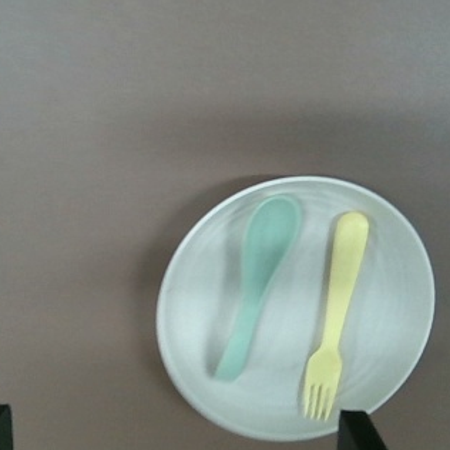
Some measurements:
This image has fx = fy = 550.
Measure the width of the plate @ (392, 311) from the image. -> roughly 20.1 cm
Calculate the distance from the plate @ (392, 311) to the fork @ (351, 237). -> Somewhere around 7.1 cm.
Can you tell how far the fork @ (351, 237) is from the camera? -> Somewhere near 39.3 cm.
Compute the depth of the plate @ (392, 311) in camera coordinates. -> About 41.5 cm.
